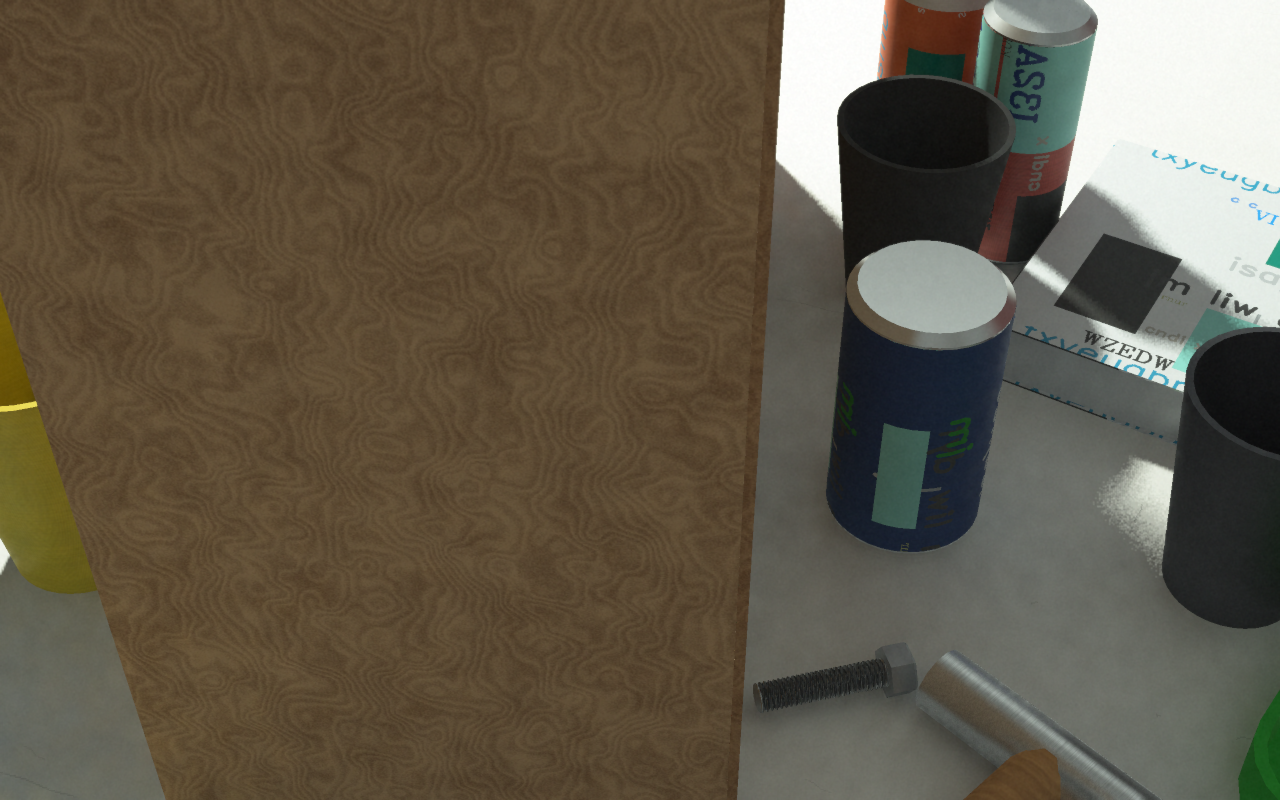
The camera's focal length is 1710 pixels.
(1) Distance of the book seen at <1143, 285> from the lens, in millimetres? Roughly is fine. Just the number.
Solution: 811
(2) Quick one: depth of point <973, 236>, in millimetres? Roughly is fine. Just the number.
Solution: 798
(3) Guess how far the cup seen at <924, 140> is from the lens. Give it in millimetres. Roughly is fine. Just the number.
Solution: 832
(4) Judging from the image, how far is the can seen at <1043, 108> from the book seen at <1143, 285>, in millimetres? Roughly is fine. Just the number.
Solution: 96
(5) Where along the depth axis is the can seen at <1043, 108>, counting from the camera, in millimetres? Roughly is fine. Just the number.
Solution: 806
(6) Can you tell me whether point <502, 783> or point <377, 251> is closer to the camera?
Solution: point <377, 251>
